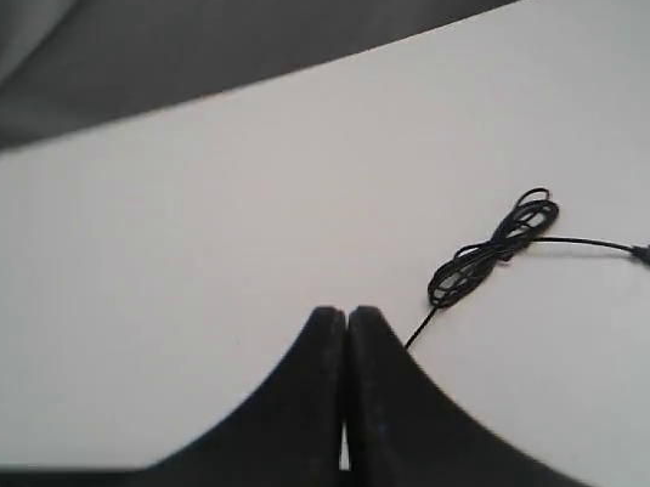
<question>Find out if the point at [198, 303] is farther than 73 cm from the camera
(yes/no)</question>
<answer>No</answer>
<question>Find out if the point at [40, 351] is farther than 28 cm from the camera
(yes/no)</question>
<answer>Yes</answer>
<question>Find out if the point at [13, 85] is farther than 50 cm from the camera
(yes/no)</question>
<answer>Yes</answer>
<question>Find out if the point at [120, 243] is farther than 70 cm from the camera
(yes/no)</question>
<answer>No</answer>
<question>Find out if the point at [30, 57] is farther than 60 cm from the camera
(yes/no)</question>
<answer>Yes</answer>
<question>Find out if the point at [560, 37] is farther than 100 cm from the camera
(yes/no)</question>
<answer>No</answer>
